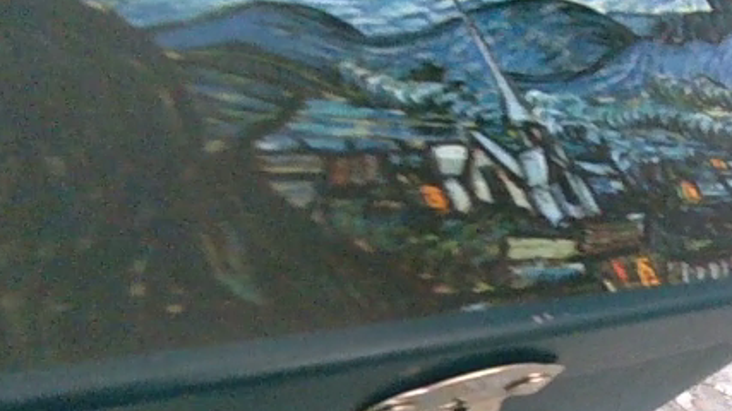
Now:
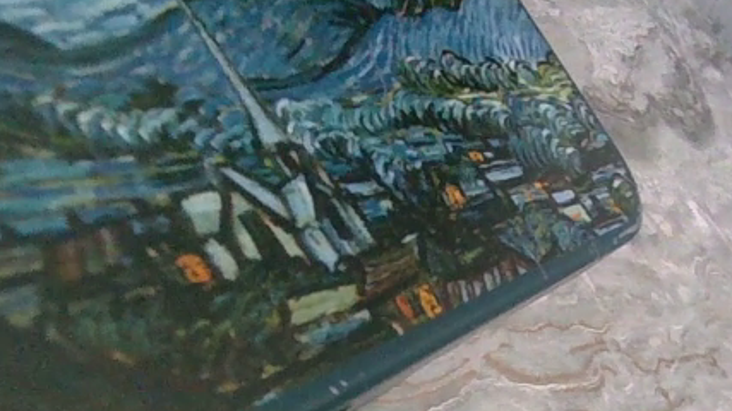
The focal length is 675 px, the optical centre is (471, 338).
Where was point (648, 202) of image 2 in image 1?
out of view
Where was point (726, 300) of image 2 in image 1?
out of view
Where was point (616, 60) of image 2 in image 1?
out of view
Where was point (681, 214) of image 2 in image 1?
out of view
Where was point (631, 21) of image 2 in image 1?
out of view
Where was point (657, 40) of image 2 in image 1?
out of view
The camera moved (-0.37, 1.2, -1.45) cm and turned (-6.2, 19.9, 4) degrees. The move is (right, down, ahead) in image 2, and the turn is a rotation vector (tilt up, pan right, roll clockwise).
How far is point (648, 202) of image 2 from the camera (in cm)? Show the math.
In image 1: out of view, so can't triangulate
Depth ≈ 31.3 cm
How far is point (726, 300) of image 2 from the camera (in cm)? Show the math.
In image 1: out of view, so can't triangulate
Depth ≈ 32.0 cm
